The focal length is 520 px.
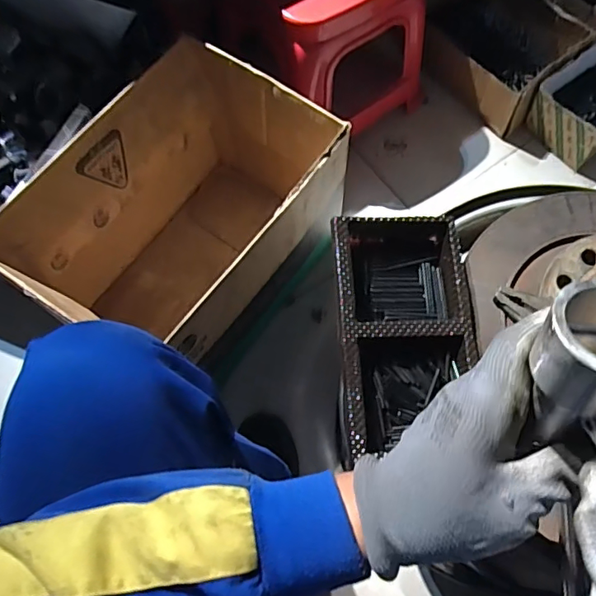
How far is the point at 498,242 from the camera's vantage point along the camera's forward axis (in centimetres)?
48.4

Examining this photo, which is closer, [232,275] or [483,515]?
[483,515]

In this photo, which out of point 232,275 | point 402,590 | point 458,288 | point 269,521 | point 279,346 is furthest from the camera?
point 279,346

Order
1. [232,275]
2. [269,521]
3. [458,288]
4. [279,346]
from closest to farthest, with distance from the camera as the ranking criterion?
[269,521]
[458,288]
[232,275]
[279,346]

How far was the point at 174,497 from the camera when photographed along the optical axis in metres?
0.255

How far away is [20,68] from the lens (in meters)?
0.714

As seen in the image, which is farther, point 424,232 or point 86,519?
point 424,232

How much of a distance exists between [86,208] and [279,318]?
0.326 m

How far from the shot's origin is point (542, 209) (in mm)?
494

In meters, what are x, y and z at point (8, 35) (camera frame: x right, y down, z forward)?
(-0.375, -0.339, 0.712)

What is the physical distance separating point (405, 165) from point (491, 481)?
77.1 cm

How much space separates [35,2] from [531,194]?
65.8 centimetres

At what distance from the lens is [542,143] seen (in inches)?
35.96

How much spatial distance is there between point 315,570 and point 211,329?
1.282 ft

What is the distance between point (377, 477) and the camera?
253 mm

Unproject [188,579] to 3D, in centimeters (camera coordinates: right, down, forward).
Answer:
(-4.9, 12.7, 22.9)

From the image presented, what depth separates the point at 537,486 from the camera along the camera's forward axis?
0.222 m

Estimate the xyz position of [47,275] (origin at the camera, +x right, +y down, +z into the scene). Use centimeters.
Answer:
(-31.9, -2.6, 68.1)

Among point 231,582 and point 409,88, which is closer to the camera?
point 231,582

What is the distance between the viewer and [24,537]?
0.810 feet

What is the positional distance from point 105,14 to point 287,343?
51.9 centimetres

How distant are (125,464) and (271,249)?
0.346 m

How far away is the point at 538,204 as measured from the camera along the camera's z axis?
49.5 cm
